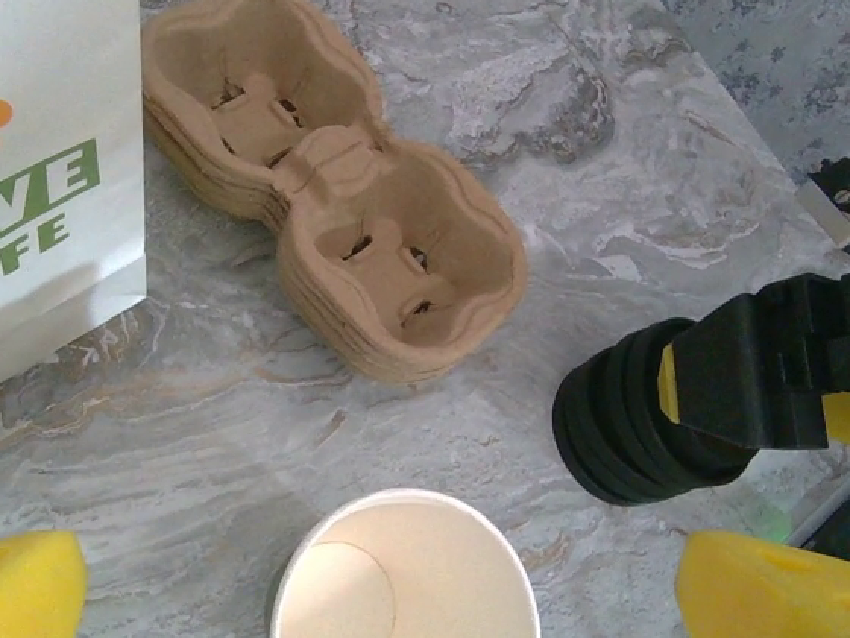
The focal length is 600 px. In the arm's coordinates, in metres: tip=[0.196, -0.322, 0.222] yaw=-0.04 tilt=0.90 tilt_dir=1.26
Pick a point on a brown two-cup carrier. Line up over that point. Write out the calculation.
Brown two-cup carrier: pixel (351, 233)
Going straight down, the gripper lands at: (238, 585)
Error right in the image ≈ 0.036 m
Error up in the image ≈ 0.164 m
Image right, in the arm's axes = (cos(yaw), sin(yaw)) = (cos(-0.04), sin(-0.04)) = (0.999, -0.040)
Image up, in the arm's axes = (-sin(yaw), cos(yaw)) = (0.040, 0.999)
Move = error right × image right + error up × image up = 0.036 × (0.999, -0.040) + 0.164 × (0.040, 0.999) = (0.043, 0.162) m
New position = tip + move = (0.196, -0.322) + (0.043, 0.162) = (0.239, -0.160) m
Distance to move = √(0.043² + 0.162²) = 0.168 m
Lined up before the move (within 0.02 m)? 0.168 ≥ 0.02, so no
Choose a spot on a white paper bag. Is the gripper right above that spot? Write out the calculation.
White paper bag: pixel (0, 173)
Going straight down, the gripper lands at: (238, 585)
Error right in the image ≈ -0.088 m
Error up in the image ≈ 0.102 m
Image right, in the arm's axes = (cos(yaw), sin(yaw)) = (cos(-0.04), sin(-0.04)) = (0.999, -0.040)
Image up, in the arm's axes = (-sin(yaw), cos(yaw)) = (0.040, 0.999)
Move = error right × image right + error up × image up = -0.088 × (0.999, -0.040) + 0.102 × (0.040, 0.999) = (-0.084, 0.105) m
New position = tip + move = (0.196, -0.322) + (-0.084, 0.105) = (0.112, -0.217) m
Distance to move = √((-0.084)² + 0.105²) = 0.134 m
Lined up (within 0.02 m)? 0.134 ≥ 0.02, so no
